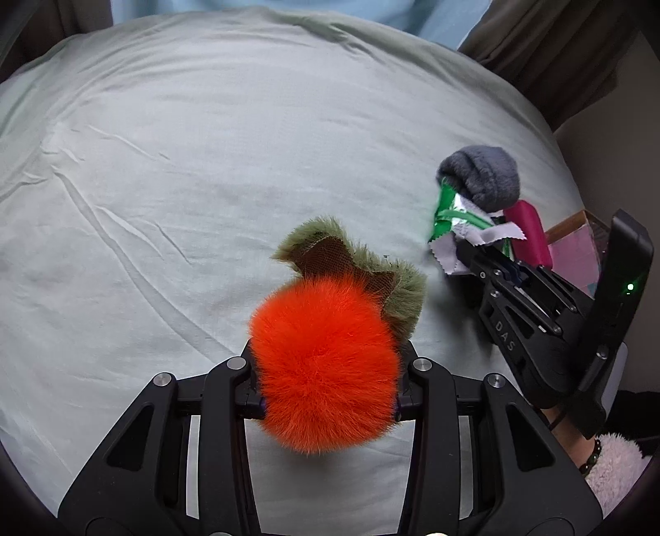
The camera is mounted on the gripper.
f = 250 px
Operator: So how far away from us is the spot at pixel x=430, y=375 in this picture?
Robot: That's 7.2 centimeters.
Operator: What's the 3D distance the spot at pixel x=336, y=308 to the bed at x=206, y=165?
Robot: ~22.7 centimeters
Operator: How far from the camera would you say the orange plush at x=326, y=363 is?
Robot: It's about 7.3 centimeters away.
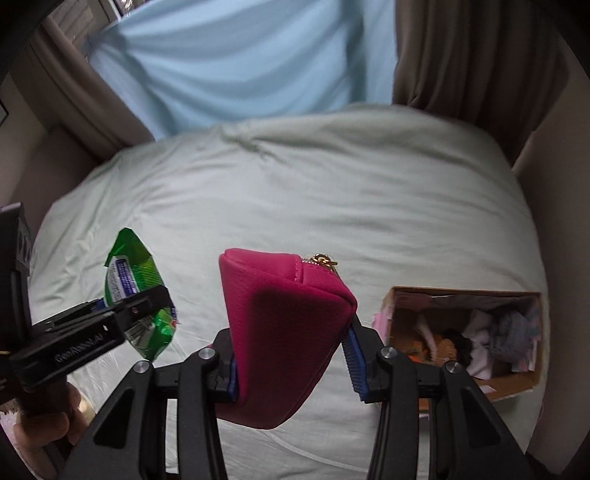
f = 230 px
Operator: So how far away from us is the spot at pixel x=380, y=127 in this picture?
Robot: That's 48.6 centimeters.
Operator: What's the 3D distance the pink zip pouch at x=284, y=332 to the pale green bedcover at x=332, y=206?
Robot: ~40.9 centimeters
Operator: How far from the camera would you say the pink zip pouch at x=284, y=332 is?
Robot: It's about 7.8 centimeters away.
